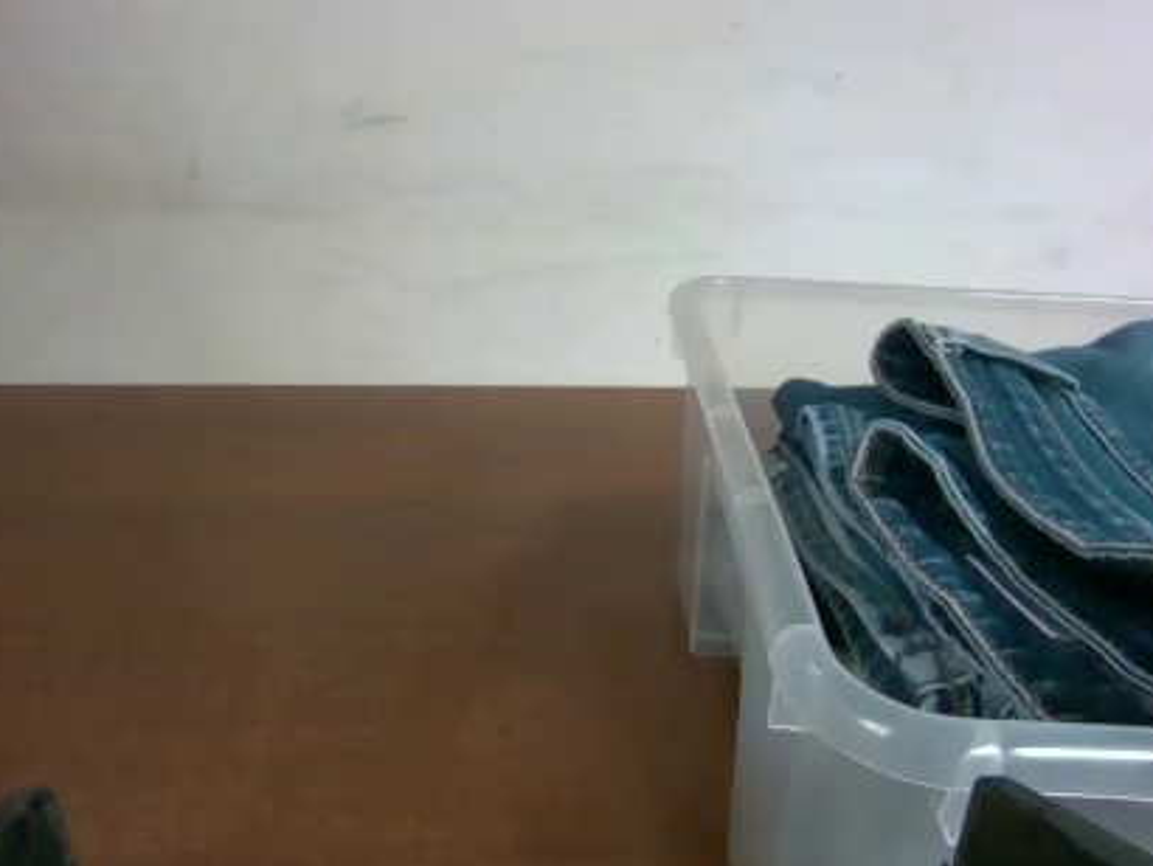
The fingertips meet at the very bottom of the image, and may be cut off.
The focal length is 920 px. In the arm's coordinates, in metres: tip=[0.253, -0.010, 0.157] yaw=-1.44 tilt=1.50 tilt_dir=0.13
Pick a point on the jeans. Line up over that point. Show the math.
Jeans: pixel (1134, 493)
Going straight down, the gripper lands: below the image
Error right in the image ≈ 0.190 m
Error up in the image ≈ 0.180 m
Image right, in the arm's axes = (cos(yaw), sin(yaw)) = (cos(-1.44), sin(-1.44)) = (0.130, -0.991)
Image up, in the arm's axes = (-sin(yaw), cos(yaw)) = (0.991, 0.130)
Move = error right * image right + error up * image up = 0.190 * (0.130, -0.991) + 0.180 * (0.991, 0.130) = (0.203, -0.165) m
New position = tip + move = (0.253, -0.010) + (0.203, -0.165) = (0.456, -0.175) m
Length of the move = sqrt(0.203^2 + (-0.165)^2) = 0.262 m
Lined up already (within 0.02 m)? 0.262 >= 0.02, so no
